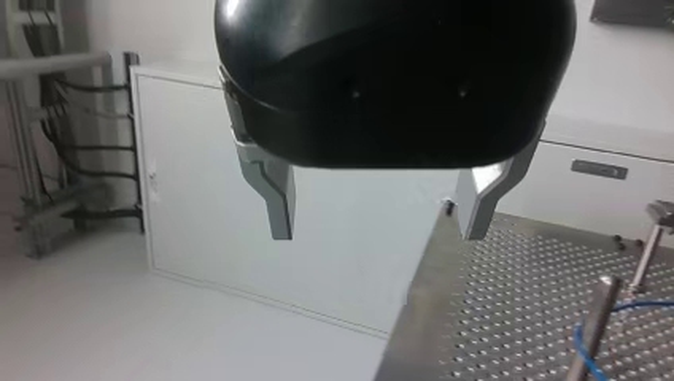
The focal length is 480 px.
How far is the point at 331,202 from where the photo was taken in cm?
138.7

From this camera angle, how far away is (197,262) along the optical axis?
1.632 m

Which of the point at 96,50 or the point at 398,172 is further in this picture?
the point at 96,50

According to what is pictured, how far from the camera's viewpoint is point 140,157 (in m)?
1.561

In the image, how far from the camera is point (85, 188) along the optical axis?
1.849m

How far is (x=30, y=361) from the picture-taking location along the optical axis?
1.283 metres

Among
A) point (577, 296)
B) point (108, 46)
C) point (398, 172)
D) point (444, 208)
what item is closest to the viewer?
point (577, 296)

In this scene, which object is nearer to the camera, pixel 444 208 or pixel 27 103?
pixel 444 208

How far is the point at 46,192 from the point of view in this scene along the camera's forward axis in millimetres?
1730

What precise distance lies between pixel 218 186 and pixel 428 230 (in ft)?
2.147

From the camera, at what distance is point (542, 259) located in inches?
24.86

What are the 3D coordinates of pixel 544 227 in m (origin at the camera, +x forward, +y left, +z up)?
(0.728, -0.303, -0.033)

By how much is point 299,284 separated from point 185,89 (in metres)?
0.684

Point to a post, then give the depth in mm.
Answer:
(593, 334), 284 mm

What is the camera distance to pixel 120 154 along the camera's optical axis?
182.9 cm

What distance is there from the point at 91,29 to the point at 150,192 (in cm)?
63.9

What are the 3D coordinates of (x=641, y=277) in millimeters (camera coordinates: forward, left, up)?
(579, -357, -85)

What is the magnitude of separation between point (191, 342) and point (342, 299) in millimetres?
459
